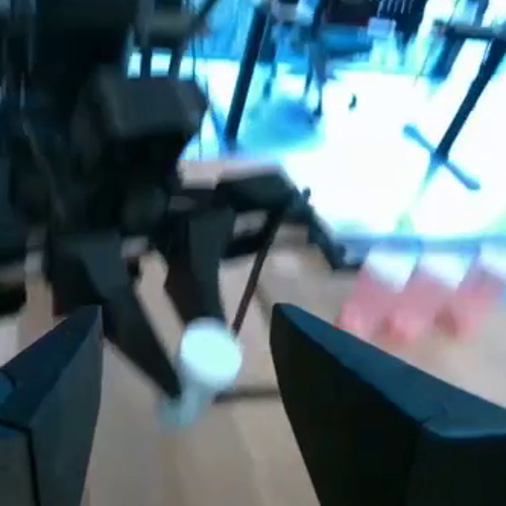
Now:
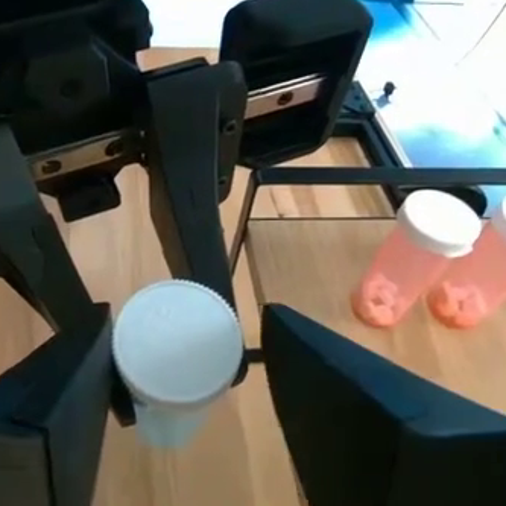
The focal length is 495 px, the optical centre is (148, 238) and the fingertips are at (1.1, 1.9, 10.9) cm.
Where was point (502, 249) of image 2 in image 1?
[424, 286]
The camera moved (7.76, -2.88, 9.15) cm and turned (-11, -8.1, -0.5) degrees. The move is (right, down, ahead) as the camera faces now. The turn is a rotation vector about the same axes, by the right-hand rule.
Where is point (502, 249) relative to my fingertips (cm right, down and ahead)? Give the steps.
Match in image 1: (424, 286)
Lens distortion: small
Without the rotation = (424, 286) rotated by (11, 8.1, 0.5) degrees = (524, 194)
Shift in y = 194 - 249 = -55 px
Pixels from centre = 194 - 238 = -44 px
Depth = (focal length * move down - pixels from centre * move ahead) / shift = (495 * (-2.88) - (-44) * 9.15) / (-55) = (-1425.6 - (-402.6)) / (-55) = -1023 / (-55) = 18.6 cm
Right of the camera = (x - centre x) * depth / focal length = (502 - 148) * 18.6 / 495 = 13.3 cm
Down from the camera = (y - centre y) * depth / focal length = (249 - 238) * 18.6 / 495 = 0.4 cm
From the fingertips = (right, down, depth) - fingertips = (13.3, 0.4, 18.6) - (1.1, 1.9, 10.9) = (12.2, -1.5, 7.7) cm
Would the fingertips close on that exact spot? no
